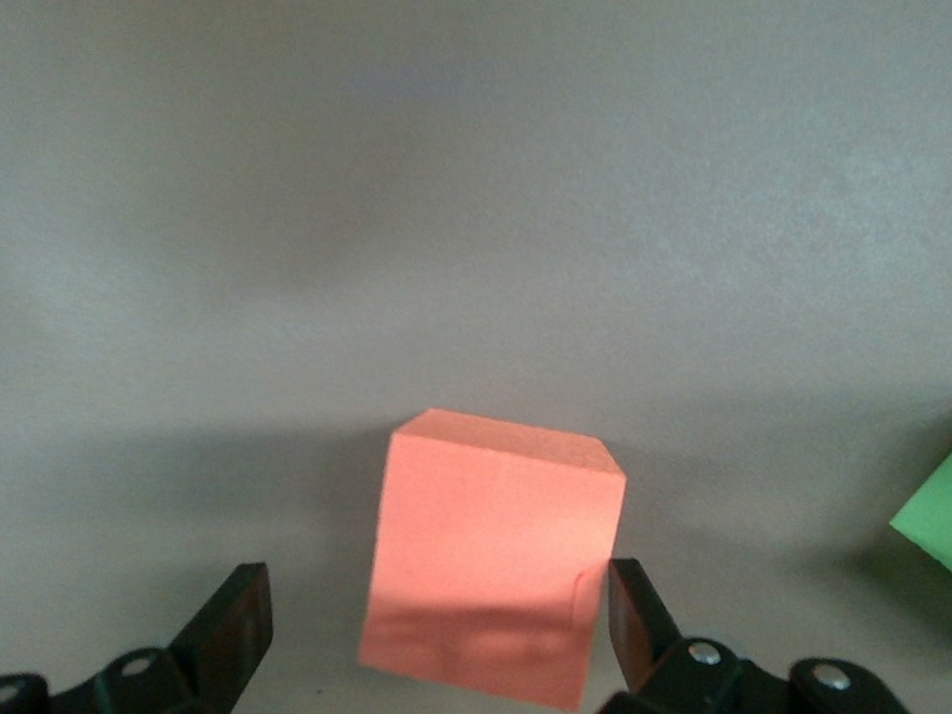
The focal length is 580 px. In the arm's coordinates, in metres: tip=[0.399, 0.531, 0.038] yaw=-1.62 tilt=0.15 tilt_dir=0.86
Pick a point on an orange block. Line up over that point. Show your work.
Orange block: at (500, 512)
Going straight down, the gripper lands at: (441, 568)
Offset right in the picture ≈ 0.018 m
Offset up in the picture ≈ 0.021 m
Picture right, in the arm's axes = (cos(yaw), sin(yaw)) = (cos(-1.62), sin(-1.62)) = (-0.049, -0.999)
Picture up, in the arm's axes = (-sin(yaw), cos(yaw)) = (0.999, -0.049)
Move = offset right × picture right + offset up × picture up = 0.018 × (-0.049, -0.999) + 0.021 × (0.999, -0.049) = (0.020, -0.019) m
Goal = tip + move = (0.399, 0.531) + (0.020, -0.019) = (0.419, 0.512) m
Distance to move = √(0.020² + (-0.019)²) = 0.028 m
Lined up before moving (within 0.02 m)? 0.028 ≥ 0.02, so no
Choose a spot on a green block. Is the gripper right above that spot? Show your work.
Green block: at (924, 519)
Going straight down, the gripper lands at: (441, 568)
Offset right in the picture ≈ 0.150 m
Offset up in the picture ≈ 0.006 m
Picture right, in the arm's axes = (cos(yaw), sin(yaw)) = (cos(-1.62), sin(-1.62)) = (-0.049, -0.999)
Picture up, in the arm's axes = (-sin(yaw), cos(yaw)) = (0.999, -0.049)
Move = offset right × picture right + offset up × picture up = 0.150 × (-0.049, -0.999) + 0.006 × (0.999, -0.049) = (-0.001, -0.150) m
Goal = tip + move = (0.399, 0.531) + (-0.001, -0.150) = (0.398, 0.381) m
Distance to move = √((-0.001)² + (-0.150)²) = 0.150 m
Lined up (within 0.02 m)? 0.150 ≥ 0.02, so no
